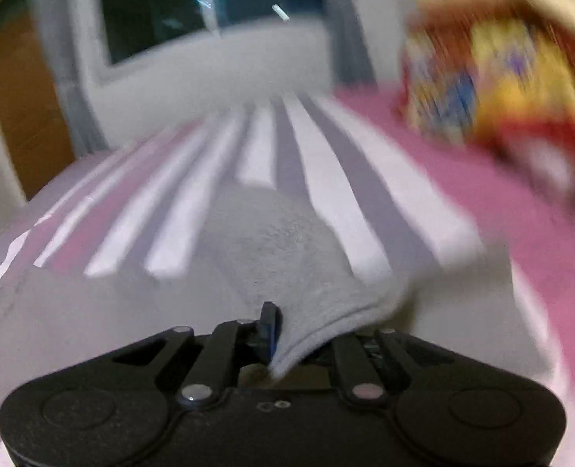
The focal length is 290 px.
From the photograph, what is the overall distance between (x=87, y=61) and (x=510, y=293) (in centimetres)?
241.1

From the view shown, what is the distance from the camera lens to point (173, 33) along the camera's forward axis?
1.501 m

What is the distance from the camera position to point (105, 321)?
0.233 meters

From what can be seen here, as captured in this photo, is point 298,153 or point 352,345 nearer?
point 352,345

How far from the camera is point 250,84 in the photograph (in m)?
1.722

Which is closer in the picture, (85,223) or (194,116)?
(85,223)

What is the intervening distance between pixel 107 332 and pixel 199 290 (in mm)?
103

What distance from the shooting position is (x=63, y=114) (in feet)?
5.088

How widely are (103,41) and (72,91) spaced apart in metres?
0.422

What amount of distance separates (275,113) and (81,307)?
29.07 inches

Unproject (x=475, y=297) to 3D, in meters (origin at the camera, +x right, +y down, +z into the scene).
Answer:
(0.141, 0.047, 0.181)

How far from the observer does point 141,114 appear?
1.713 m

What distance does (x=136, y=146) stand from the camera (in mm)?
925

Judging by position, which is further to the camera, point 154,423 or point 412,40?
point 412,40

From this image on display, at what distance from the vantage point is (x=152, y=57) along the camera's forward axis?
1533mm

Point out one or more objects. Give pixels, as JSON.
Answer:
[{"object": "grey pants", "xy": [275, 241]}]

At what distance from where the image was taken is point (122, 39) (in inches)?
56.70

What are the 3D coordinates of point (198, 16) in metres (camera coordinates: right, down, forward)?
(-0.592, -1.461, 1.466)
